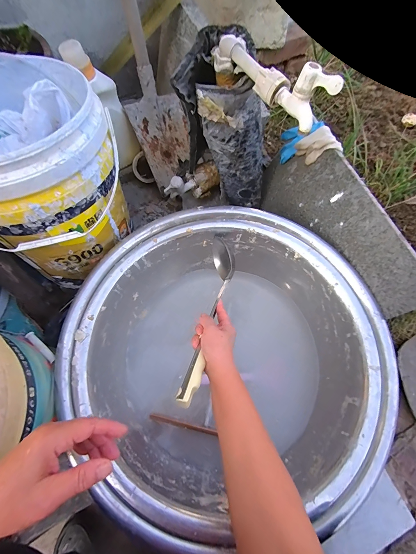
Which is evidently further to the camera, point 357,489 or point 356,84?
point 356,84

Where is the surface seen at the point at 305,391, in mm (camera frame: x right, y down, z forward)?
(216, 255, 558)

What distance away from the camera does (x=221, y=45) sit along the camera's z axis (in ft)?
1.38

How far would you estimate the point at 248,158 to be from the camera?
0.57 m

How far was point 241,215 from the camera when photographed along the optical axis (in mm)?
576

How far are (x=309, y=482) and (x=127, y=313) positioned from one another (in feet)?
1.56

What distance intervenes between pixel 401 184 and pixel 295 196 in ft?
0.98

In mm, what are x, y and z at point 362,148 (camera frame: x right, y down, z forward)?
(433, -363, 707)

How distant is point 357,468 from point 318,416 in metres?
0.12

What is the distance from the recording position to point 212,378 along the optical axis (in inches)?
14.65

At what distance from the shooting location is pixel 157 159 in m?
0.77

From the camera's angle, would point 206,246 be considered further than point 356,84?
No

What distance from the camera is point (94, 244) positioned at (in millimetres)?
535

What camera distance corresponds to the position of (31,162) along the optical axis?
34.7 cm

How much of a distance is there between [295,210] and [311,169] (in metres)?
0.10

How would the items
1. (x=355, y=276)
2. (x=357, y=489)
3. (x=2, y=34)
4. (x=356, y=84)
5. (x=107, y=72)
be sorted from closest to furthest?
(x=357, y=489)
(x=355, y=276)
(x=2, y=34)
(x=107, y=72)
(x=356, y=84)

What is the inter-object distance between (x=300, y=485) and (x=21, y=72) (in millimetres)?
882

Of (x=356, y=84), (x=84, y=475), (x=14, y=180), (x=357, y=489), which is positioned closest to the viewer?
(x=84, y=475)

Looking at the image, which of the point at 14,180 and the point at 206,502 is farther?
the point at 206,502

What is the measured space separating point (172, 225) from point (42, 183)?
0.26 meters

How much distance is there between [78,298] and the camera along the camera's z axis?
0.51 meters

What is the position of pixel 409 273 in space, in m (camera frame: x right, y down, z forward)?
(0.363, -0.007, 0.454)

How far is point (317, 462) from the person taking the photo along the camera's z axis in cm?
44.0
